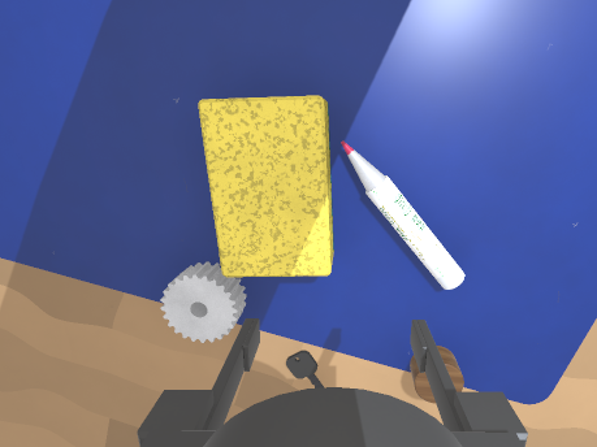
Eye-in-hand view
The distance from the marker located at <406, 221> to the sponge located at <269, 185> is 0.091m.
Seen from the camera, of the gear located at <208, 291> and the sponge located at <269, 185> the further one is the gear.
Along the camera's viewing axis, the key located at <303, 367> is 0.281m out.
